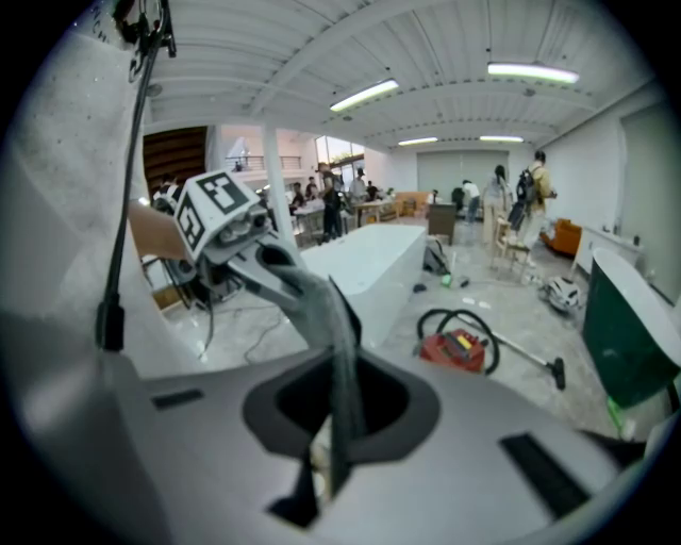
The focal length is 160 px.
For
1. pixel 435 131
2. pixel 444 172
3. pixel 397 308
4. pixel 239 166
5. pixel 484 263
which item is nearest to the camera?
pixel 397 308

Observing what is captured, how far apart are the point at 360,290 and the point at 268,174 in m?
3.312

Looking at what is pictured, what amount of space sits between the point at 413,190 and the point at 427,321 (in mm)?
6773

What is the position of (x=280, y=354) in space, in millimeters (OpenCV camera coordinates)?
(-479, 638, 1048)

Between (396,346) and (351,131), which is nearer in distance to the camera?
(396,346)

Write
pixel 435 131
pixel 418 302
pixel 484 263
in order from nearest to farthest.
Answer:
pixel 418 302 → pixel 484 263 → pixel 435 131

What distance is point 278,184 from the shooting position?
2.866 m

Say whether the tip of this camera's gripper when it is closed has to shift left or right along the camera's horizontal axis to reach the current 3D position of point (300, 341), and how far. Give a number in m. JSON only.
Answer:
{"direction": "left", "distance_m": 0.343}

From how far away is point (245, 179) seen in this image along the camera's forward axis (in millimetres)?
7150

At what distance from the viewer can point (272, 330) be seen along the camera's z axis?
1282mm

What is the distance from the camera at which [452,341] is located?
1.617 ft

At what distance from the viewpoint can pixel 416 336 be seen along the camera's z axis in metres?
1.080

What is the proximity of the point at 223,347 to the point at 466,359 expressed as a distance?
165.2 centimetres

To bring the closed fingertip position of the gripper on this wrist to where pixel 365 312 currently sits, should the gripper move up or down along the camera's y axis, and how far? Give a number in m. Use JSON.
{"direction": "down", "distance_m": 0.157}

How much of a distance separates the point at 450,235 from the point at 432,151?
5158 mm

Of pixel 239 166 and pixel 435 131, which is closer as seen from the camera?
pixel 435 131

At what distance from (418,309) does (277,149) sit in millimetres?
3684

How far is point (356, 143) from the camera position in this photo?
4542mm

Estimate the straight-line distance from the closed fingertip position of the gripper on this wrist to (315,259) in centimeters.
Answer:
118.4

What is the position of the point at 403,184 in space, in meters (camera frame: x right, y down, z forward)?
(2.601, -3.742, 6.386)

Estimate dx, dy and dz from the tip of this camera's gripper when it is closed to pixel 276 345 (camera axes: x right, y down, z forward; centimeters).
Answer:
(-53.9, 55.3, 102.6)

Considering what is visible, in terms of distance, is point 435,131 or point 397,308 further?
point 435,131

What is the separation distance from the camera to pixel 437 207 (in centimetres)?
252.9

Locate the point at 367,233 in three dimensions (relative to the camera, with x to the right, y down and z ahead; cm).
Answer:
(24.8, -38.9, 173.0)

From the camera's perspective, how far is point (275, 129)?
245.9 cm

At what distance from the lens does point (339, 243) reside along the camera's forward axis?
149.5cm

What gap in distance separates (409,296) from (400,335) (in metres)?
0.491
